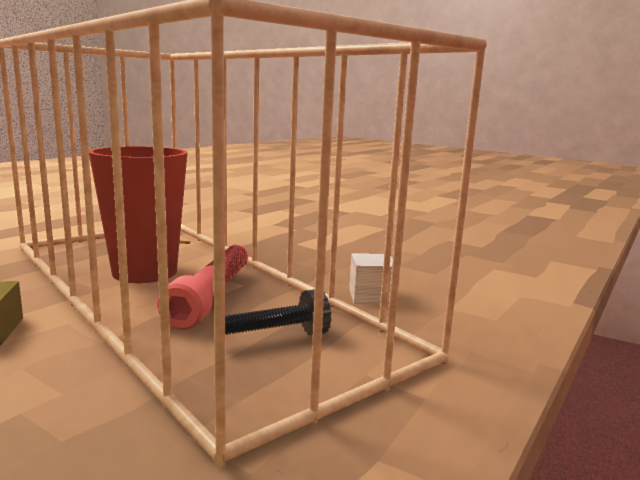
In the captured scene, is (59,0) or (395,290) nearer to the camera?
(395,290)

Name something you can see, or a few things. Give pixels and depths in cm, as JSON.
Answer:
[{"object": "cup", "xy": [140, 207], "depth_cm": 39.1}, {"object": "bolt", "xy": [281, 316], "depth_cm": 32.5}]

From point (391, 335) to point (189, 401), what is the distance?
0.347 ft

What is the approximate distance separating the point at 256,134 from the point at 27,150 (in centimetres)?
17.9

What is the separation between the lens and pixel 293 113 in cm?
38.6

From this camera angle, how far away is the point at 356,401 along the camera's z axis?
0.264m

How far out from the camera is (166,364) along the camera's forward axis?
0.816 feet

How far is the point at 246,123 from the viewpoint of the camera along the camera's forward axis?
3.019 m

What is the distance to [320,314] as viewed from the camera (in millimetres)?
234

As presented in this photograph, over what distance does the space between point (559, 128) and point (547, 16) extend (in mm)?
461

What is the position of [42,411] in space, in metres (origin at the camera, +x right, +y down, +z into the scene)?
(-0.130, 0.080, 0.249)

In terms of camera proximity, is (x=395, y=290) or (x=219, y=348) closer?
(x=219, y=348)

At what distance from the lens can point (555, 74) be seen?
7.315 feet

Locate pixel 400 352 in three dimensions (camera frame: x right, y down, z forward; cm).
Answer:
(4.9, 6.8, 32.2)

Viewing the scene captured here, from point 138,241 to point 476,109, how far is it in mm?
261

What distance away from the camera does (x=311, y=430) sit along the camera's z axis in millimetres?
244

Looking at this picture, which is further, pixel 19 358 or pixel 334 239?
pixel 334 239

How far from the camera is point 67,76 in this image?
1.535 feet
